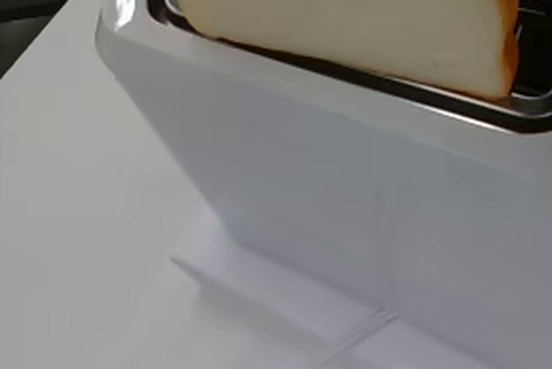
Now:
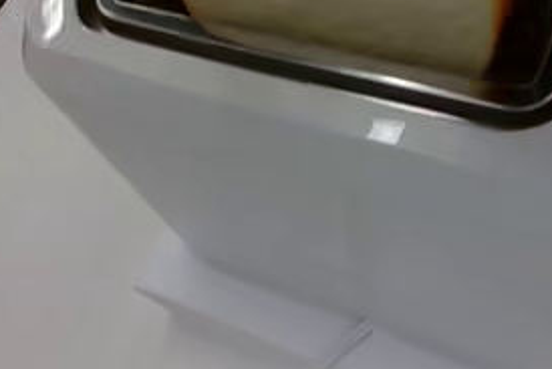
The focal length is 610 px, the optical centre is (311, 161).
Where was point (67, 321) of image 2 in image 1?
[107, 287]
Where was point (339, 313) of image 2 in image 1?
[359, 299]
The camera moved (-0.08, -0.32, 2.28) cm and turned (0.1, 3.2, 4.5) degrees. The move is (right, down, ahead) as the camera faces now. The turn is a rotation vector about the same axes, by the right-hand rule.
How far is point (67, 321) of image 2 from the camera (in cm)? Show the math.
In image 1: (107, 287)
Lens distortion: small
Without the rotation = (107, 287) rotated by (-0.1, -3.2, -4.5) degrees = (79, 308)
Shift in y = 308 − 321 = -13 px
Pixels from centre = 308 − 161 = 147 px
Depth = (focal length × move down − pixels from centre × move ahead) ÷ shift = (610 × (-0.32) − 147 × 2.28) ÷ (-13) = (-195.2 − 335.16) ÷ (-13) = -530.36 ÷ (-13) = 40.8 cm
